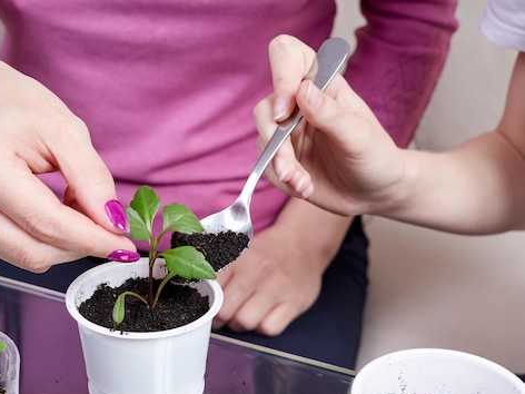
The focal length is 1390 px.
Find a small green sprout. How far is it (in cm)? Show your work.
Location: (172, 256)
Edge pixels: (154, 190), (154, 307)
Apparent span = 307 - 190 = 117 px
Real span ≈ 7.0 cm
Distance from the camera = focal length × real span / apparent span = 1390 × 7.0 / 117 = 83.2 cm
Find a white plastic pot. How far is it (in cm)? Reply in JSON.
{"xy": [142, 355], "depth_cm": 81.6}
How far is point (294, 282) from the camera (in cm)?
112.7
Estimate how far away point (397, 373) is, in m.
0.791
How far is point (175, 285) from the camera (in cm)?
86.8
